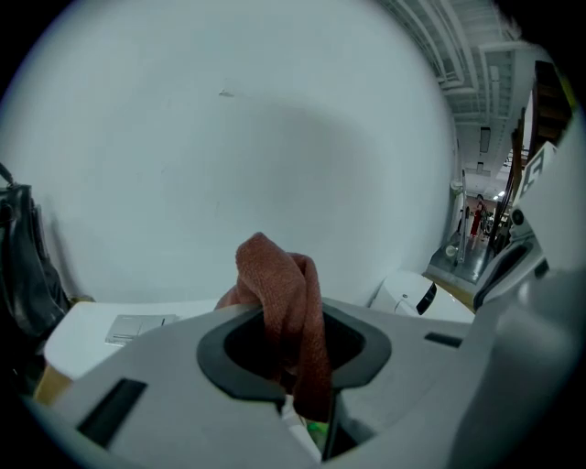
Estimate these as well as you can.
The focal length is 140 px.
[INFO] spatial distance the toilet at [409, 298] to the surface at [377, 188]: 45 centimetres
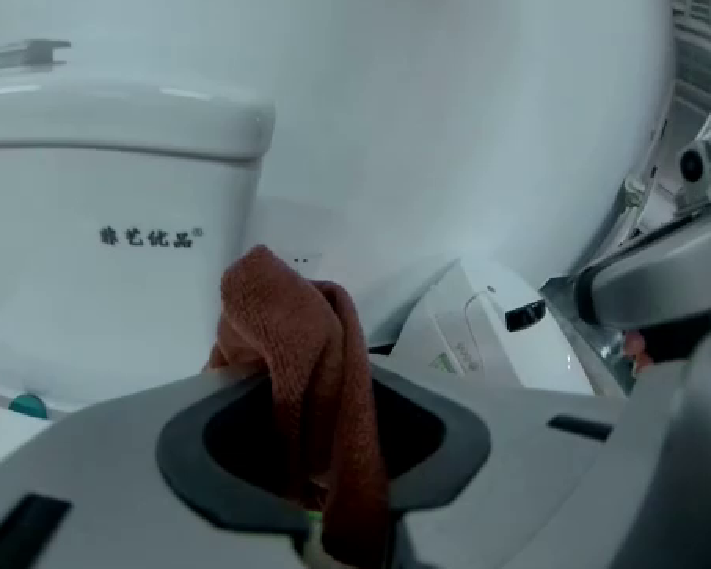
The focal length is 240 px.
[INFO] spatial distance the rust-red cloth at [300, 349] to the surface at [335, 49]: 32 centimetres
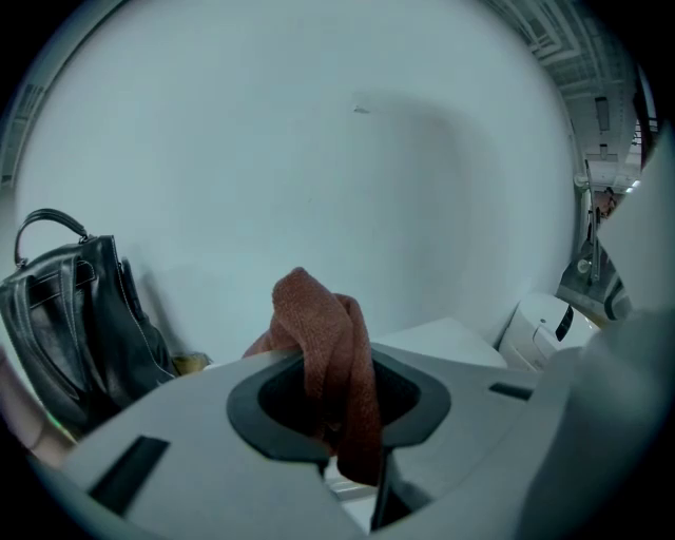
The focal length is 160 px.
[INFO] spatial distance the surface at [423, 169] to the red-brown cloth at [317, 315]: 30 centimetres
